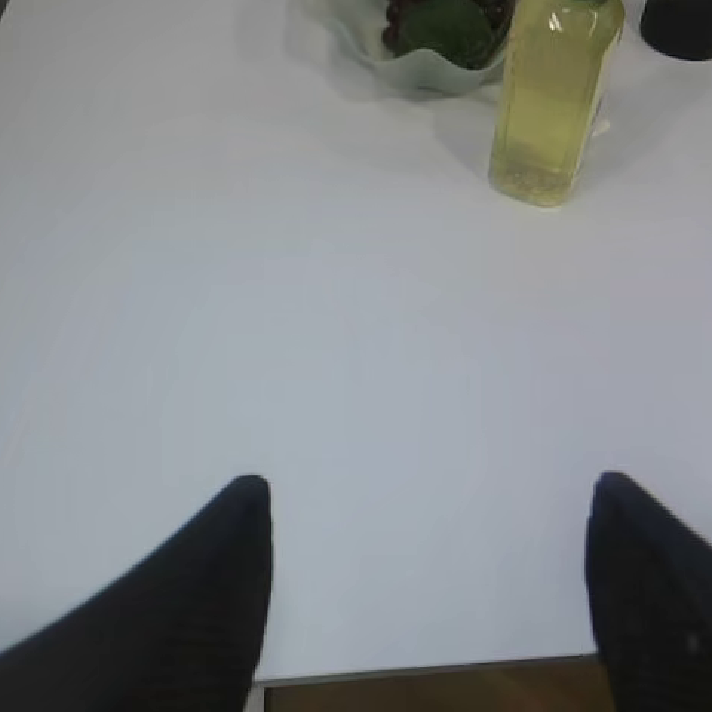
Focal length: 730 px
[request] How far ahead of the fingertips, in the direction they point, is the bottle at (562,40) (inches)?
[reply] Roughly 13.4 inches.
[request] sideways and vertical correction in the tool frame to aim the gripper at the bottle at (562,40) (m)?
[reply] 0.077 meters to the right, 0.077 meters up.
